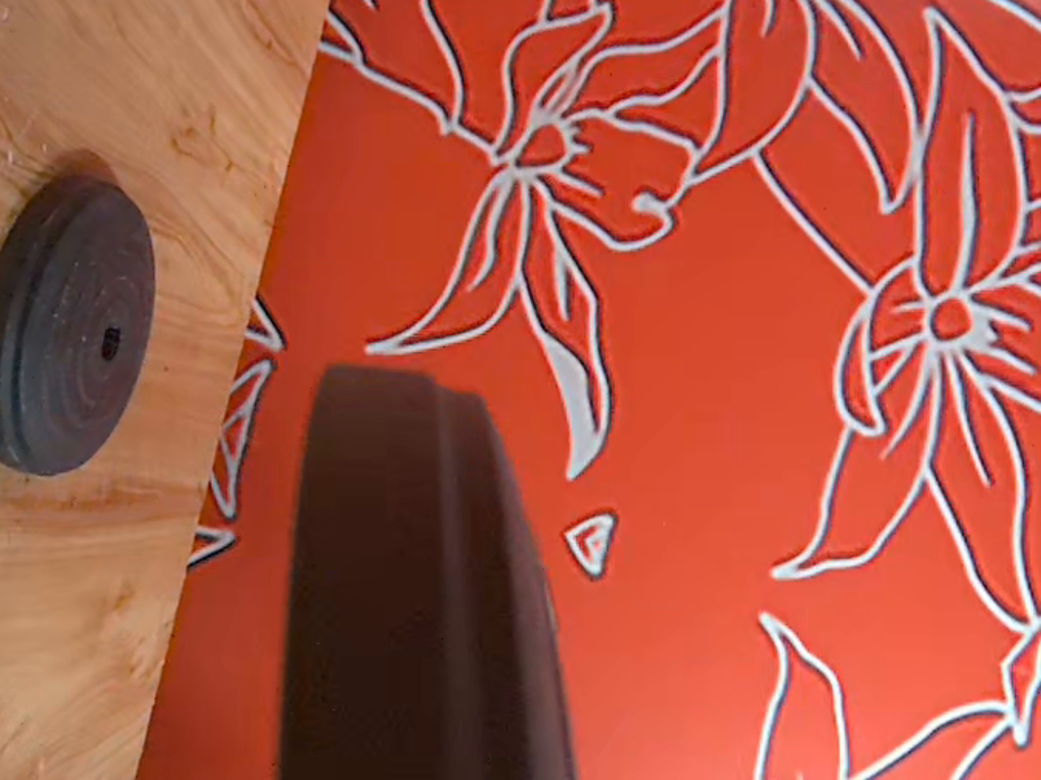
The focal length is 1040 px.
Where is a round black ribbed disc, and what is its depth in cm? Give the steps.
Location: (70, 298)
Edges: (28, 472), (100, 181)
Apparent size = sqrt((100 - 28)^2 + (472 - 181)^2) = 300 px
True size ≈ 10.6 cm
Distance from the camera = focal length * true size / apparent size = 1040 * 10.6 / 300 = 36.7 cm
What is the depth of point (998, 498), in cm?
71.1
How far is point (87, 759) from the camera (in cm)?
57.6
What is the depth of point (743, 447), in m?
0.725
